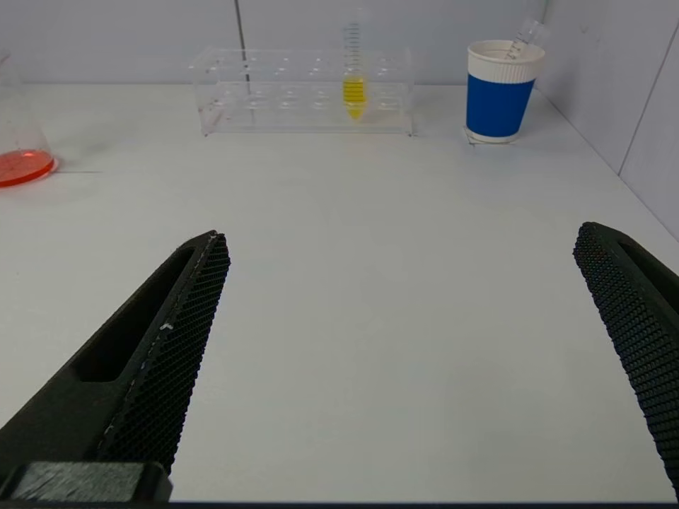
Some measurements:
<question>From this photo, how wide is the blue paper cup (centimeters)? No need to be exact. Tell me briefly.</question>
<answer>The blue paper cup: about 6 centimeters.</answer>
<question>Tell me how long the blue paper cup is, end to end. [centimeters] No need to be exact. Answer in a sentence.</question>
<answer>It measures roughly 11 centimeters.</answer>
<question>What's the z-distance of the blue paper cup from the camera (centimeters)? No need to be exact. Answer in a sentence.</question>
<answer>It's 45 centimeters away.</answer>
